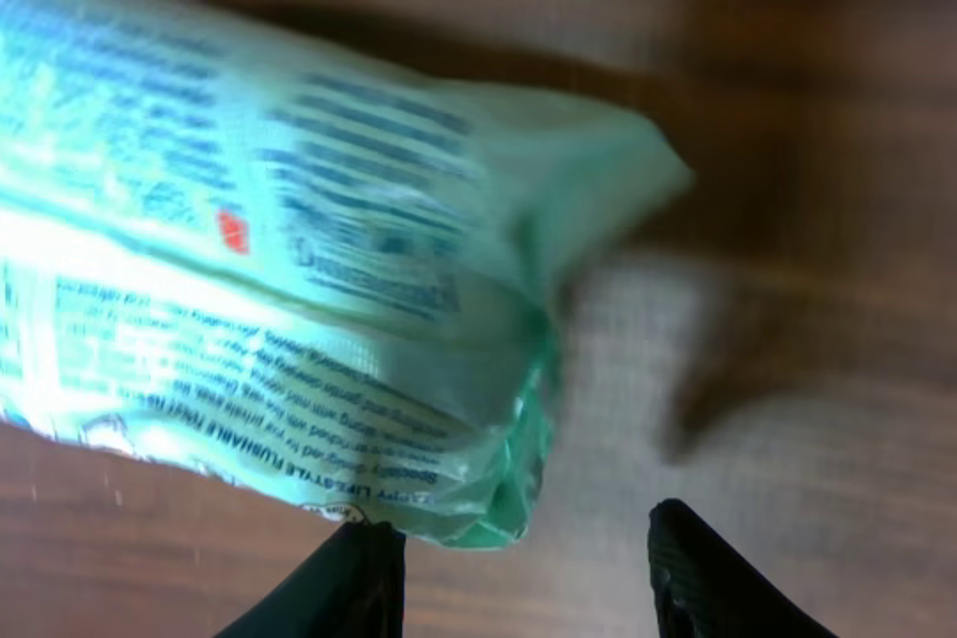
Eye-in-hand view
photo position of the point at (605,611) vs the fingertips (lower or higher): lower
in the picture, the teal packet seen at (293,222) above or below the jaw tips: above
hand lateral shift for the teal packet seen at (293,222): 32 millimetres left
